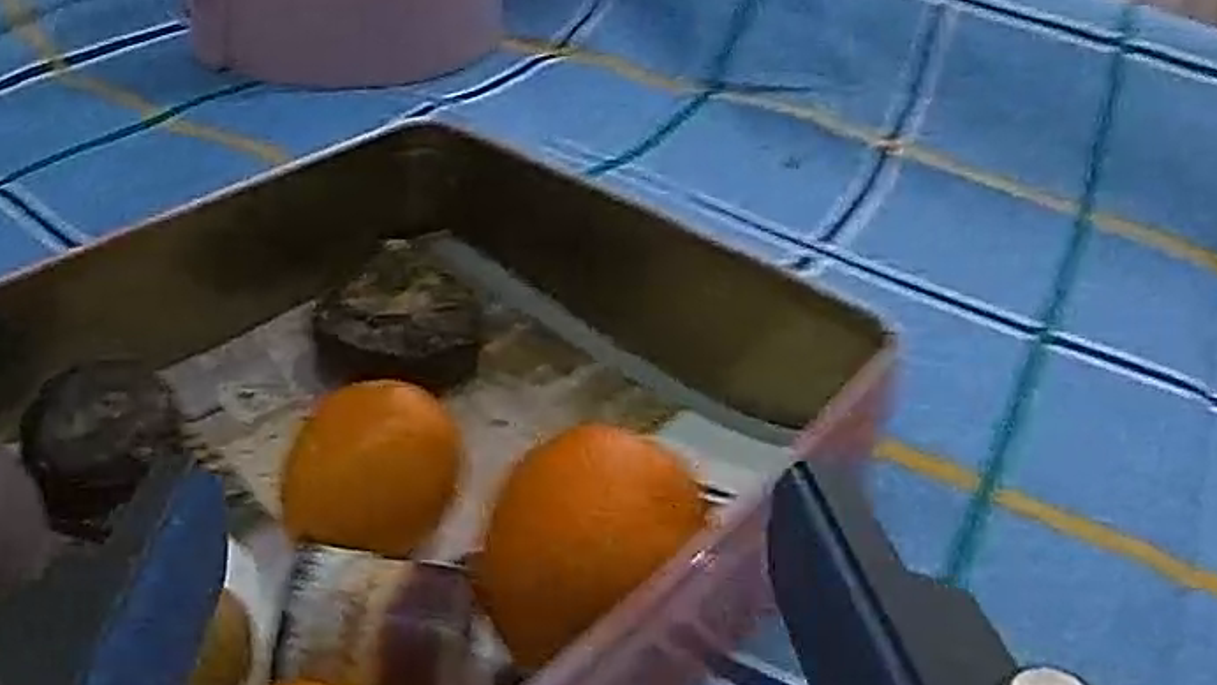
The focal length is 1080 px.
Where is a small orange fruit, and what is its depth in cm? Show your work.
Position in the image: (376, 456)
Edges: (289, 449), (456, 479)
Apparent size = sqrt((456 - 289)^2 + (479 - 449)^2) = 170 px
True size: about 3.3 cm
Distance from the camera = focal length * true size / apparent size = 1080 * 3.3 / 170 = 21.0 cm
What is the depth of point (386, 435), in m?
0.20
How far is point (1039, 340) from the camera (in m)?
0.28
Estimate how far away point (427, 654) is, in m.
0.16
